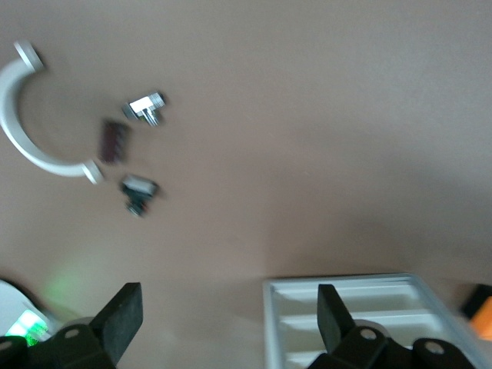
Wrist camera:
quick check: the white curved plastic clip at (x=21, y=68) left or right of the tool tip From what I can see, left.
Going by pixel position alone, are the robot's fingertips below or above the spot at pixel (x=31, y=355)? The robot's fingertips appear above the spot at pixel (x=31, y=355) in the picture.
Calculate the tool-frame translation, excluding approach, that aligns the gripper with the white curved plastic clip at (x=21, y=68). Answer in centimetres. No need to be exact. Move 30 centimetres left and 20 centimetres up.
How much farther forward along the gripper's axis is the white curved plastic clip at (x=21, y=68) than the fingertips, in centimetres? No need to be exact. 25 centimetres in the pointing direction.
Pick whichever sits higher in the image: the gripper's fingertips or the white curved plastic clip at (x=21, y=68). The white curved plastic clip at (x=21, y=68) is higher in the image.
